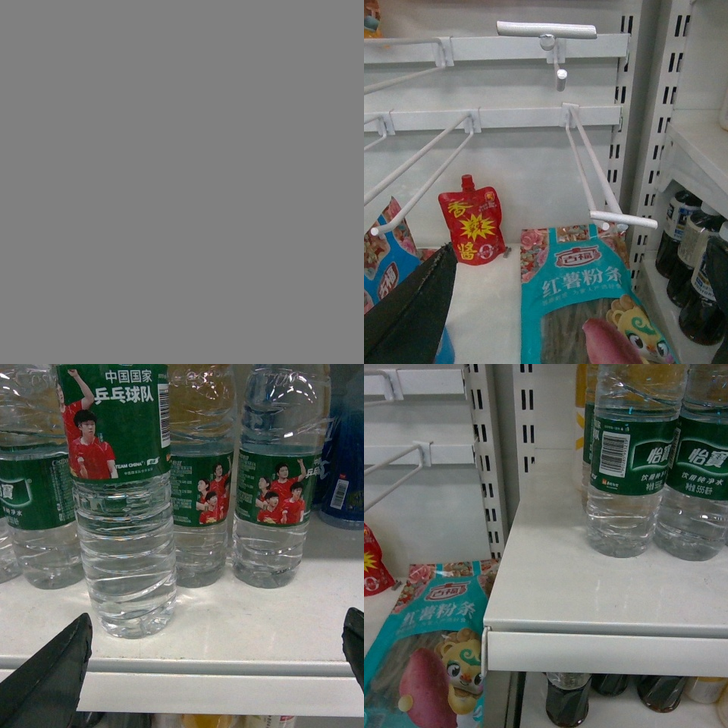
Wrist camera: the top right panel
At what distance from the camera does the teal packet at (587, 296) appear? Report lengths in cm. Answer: 43.1 cm
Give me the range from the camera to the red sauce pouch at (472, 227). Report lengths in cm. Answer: 53.3 cm
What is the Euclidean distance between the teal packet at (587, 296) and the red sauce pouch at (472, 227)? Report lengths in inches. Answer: 9.0 in
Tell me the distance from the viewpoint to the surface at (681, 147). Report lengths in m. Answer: 0.459 m
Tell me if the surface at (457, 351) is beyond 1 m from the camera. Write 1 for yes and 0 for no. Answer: 0
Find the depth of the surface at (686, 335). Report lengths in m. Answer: 0.483 m
